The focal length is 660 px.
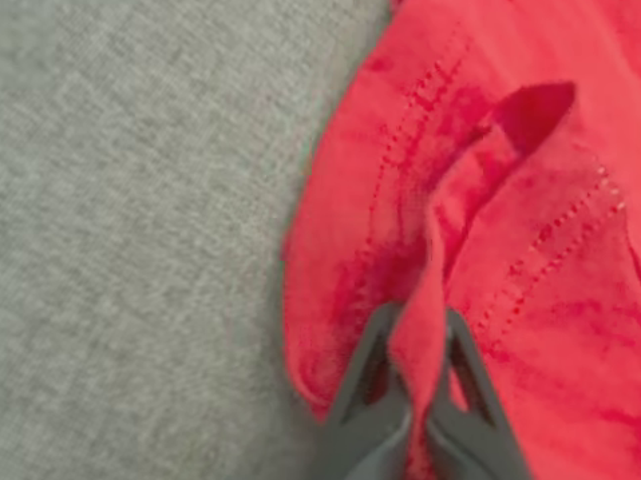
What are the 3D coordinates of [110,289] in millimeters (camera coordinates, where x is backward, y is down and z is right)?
(-89, 7, -27)

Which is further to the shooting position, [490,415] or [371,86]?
[371,86]

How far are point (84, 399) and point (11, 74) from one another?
0.045 meters

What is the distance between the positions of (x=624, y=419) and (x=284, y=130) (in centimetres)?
8.3

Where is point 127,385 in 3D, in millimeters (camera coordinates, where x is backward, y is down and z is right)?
(-85, 19, -24)

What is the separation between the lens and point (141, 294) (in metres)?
0.091

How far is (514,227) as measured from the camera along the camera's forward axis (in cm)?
11.4

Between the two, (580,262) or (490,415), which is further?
(580,262)

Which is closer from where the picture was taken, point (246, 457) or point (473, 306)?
point (246, 457)

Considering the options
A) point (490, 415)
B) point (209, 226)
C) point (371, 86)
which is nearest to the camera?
point (490, 415)

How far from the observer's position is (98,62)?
101 mm

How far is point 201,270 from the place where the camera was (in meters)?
0.096

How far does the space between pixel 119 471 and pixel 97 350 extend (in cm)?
1.5

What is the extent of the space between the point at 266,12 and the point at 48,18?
3.7 centimetres

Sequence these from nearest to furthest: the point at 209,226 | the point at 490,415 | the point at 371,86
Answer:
the point at 490,415 < the point at 209,226 < the point at 371,86

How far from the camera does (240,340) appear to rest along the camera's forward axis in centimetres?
9.4

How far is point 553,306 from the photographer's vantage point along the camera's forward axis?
11.5 cm

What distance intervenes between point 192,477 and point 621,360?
82 millimetres

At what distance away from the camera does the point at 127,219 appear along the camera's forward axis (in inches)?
3.69

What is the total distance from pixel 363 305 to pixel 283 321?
0.013 metres

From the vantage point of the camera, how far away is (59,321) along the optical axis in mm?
85

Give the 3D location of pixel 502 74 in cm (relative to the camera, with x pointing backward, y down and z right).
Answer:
(-13.7, -3.5, 3.9)

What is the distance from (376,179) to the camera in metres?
0.115
